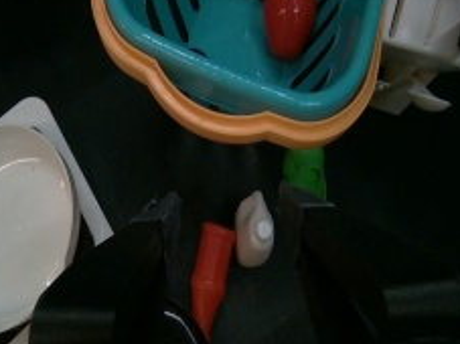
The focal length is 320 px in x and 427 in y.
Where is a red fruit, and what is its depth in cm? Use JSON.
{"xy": [290, 19], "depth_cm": 29.2}
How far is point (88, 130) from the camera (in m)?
0.30
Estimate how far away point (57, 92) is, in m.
0.32
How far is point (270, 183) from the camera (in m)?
0.29
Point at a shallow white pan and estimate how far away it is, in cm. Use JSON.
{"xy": [13, 221], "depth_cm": 25.7}
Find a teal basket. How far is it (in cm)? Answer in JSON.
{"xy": [236, 31], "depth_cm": 33.2}
